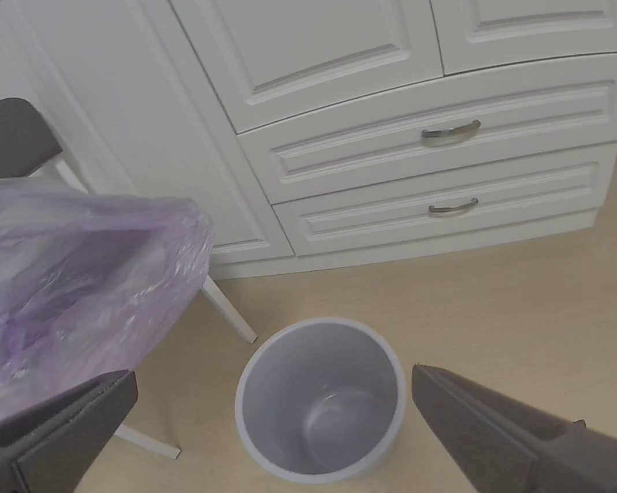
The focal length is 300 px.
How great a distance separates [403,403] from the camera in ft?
1.07

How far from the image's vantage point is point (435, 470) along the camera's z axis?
0.44m

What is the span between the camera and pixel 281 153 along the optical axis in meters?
0.58

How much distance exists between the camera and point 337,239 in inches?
29.34

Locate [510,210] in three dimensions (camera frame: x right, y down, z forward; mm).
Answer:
(463, -73, 619)

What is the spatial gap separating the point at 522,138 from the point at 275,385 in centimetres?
62.5

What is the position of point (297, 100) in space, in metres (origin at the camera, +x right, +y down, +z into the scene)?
(-0.014, -0.262, 0.500)

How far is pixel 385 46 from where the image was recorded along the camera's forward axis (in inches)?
16.56

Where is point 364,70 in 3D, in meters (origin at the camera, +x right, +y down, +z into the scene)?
(0.100, -0.291, 0.452)

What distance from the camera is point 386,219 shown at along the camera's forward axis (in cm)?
68.4

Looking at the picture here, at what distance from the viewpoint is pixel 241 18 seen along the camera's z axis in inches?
15.78

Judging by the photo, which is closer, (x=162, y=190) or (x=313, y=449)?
(x=313, y=449)

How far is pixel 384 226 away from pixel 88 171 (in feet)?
2.59

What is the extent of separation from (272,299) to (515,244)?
0.66m

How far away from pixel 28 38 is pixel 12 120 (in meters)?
0.19

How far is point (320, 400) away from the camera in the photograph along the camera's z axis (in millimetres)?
568

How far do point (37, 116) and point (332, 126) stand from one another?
0.69 m

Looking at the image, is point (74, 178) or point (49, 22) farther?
point (74, 178)

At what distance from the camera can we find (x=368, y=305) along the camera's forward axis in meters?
0.72

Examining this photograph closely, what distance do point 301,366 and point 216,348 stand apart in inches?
14.00

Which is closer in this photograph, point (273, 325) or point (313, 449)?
point (313, 449)
